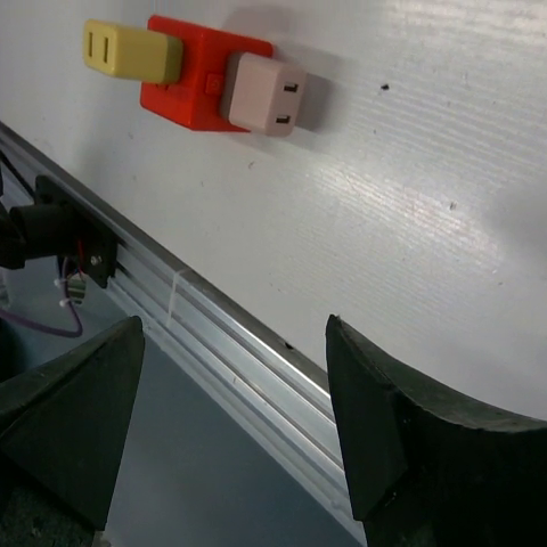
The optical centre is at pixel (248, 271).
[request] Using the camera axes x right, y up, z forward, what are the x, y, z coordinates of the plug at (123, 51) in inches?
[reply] (-2.6, 4.7, 9.4)
